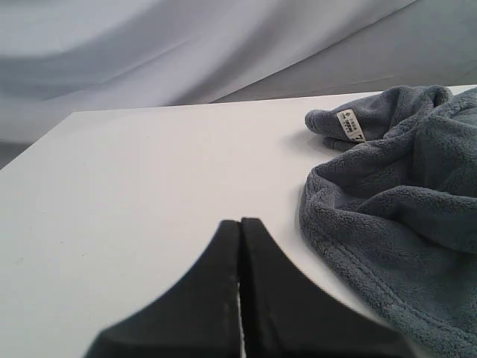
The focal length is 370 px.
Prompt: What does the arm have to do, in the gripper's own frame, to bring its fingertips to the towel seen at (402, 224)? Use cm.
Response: The gripper should go 14.6 cm right, 9.6 cm down and 18.9 cm forward.

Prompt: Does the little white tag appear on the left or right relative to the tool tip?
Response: Looks like right.

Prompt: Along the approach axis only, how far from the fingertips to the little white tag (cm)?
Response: Around 35.0 cm forward.

